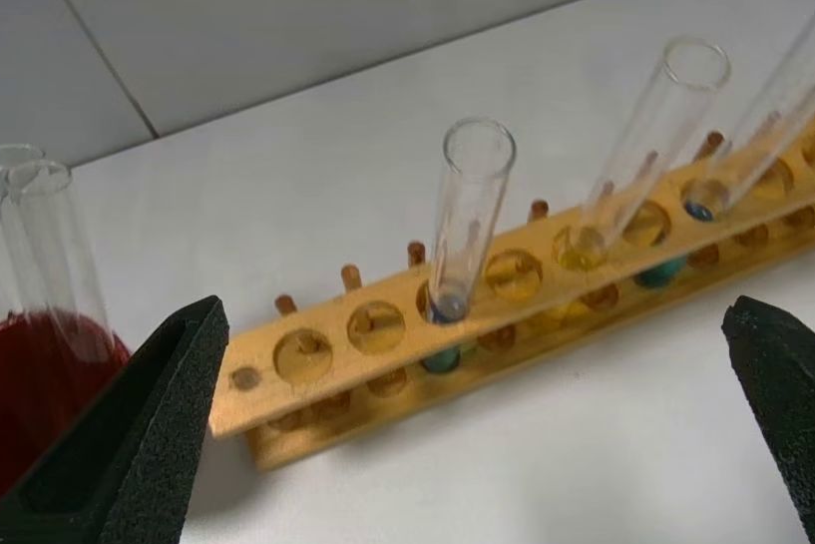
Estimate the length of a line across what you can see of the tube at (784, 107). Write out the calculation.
Actual size ≈ 1.9 cm
Opposite edges: (761, 90), (807, 124)
Size in pixels = √((807 - 761)² + (124 - 90)²) = 57 px
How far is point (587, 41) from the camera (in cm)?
41.0
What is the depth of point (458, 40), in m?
0.413
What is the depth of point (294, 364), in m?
0.250
